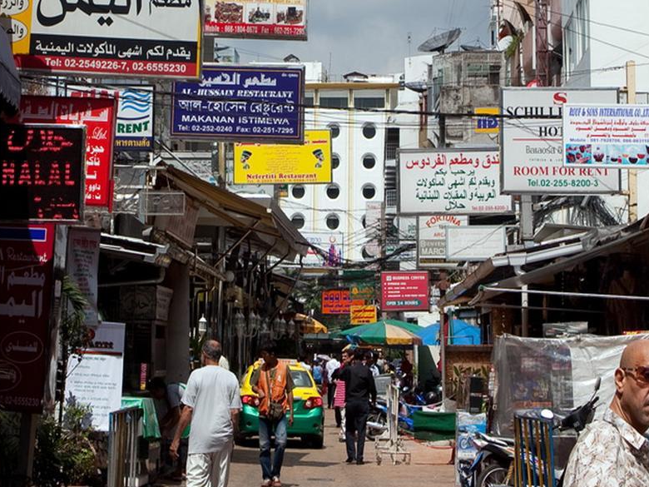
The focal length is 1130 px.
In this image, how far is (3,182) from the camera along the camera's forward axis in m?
9.25

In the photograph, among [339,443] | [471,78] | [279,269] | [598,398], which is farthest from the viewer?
[471,78]

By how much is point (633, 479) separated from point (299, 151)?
23526mm

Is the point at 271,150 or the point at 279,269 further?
the point at 279,269

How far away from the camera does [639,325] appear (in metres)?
17.1

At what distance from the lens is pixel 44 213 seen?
30.2ft

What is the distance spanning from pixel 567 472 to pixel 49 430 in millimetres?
7400

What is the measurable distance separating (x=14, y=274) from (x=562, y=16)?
28889 millimetres

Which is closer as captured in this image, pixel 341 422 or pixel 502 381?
pixel 502 381

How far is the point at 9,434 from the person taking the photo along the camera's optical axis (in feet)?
32.3

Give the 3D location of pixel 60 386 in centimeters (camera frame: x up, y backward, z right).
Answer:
(-137, -1077, -252)

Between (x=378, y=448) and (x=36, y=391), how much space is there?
11.6 metres

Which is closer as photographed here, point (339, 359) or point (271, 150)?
point (271, 150)

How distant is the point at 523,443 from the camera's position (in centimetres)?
1003

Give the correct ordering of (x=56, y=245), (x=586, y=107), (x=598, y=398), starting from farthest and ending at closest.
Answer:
(x=586, y=107)
(x=598, y=398)
(x=56, y=245)

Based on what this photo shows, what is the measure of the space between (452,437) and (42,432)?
13547 mm

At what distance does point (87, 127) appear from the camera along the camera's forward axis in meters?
10.7

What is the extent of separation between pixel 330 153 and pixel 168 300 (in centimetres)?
988

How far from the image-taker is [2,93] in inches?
350

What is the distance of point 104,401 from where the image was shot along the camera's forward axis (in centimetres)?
1265

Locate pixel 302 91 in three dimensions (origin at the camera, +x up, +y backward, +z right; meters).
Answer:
(2.27, -17.05, -0.33)

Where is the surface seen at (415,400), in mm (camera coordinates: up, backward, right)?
(-4340, -31274, 2514)

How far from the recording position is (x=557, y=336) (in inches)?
583
